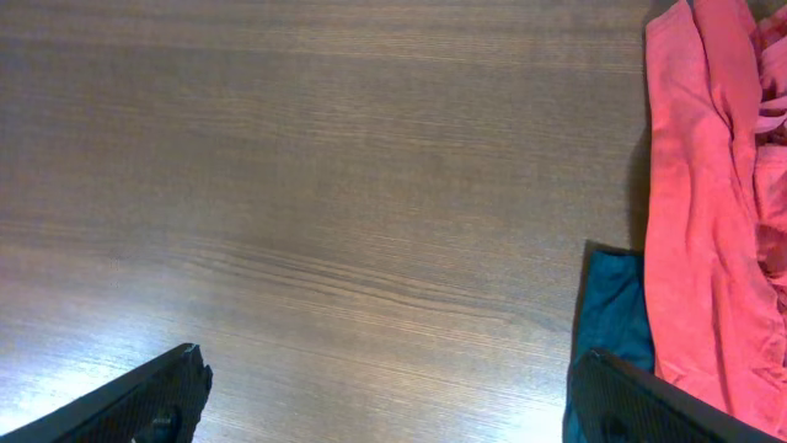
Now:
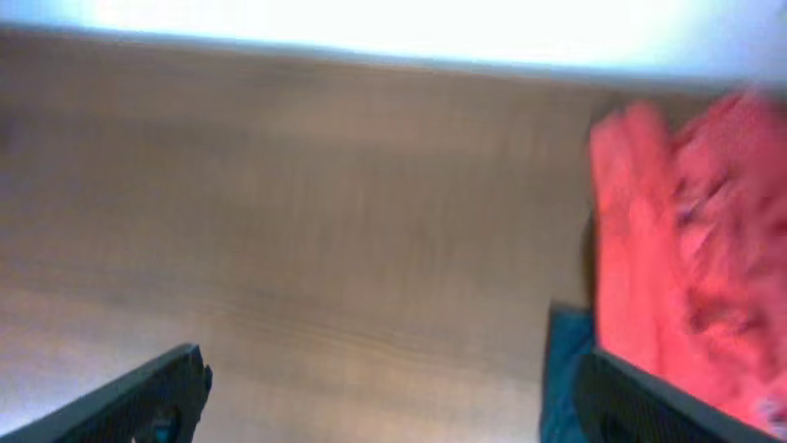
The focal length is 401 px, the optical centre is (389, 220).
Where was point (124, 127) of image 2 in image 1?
[89, 56]
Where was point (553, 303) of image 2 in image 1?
[590, 245]
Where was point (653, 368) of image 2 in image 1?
[707, 317]
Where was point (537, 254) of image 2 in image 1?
[574, 186]
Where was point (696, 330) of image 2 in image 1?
[764, 276]
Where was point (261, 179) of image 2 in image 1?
[248, 110]
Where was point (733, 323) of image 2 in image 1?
out of view
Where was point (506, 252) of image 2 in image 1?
[535, 186]
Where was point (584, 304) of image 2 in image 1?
[629, 245]
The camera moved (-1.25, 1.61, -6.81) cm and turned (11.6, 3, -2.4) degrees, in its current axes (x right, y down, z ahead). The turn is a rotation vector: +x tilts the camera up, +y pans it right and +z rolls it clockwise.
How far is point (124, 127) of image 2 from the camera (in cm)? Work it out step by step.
Same point in image 1: (89, 56)
Lens distortion: small
Without the rotation = (89, 56) rotated by (-11.6, -3, 2.4) degrees = (81, 128)
Disparity in x = 81 - 124 = -43 px
Pixels from centre = 81 - 389 = -308 px
Depth = (focal length * move right - pixels from centre * move ahead) / disparity = (401 * (-1.25) - (-308) * (-6.81)) / (-43) = (-501.25 - 2097.48) / (-43) = -2598.73 / (-43) = 60.4 cm
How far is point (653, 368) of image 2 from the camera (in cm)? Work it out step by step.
Same point in image 1: (707, 317)
Lens distortion: small
Without the rotation = (707, 317) rotated by (-11.6, -3, 2.4) degrees = (690, 416)
Disparity in y = 416 - 368 = 48 px
Pixels from centre = 416 - 220 = 196 px
Depth = (focal length * move down - pixels from centre * move ahead) / disparity = (401 * 1.61 - 196 * (-6.81)) / 48 = (645.61 - (-1334.76)) / 48 = 1980.37 / 48 = 41.3 cm
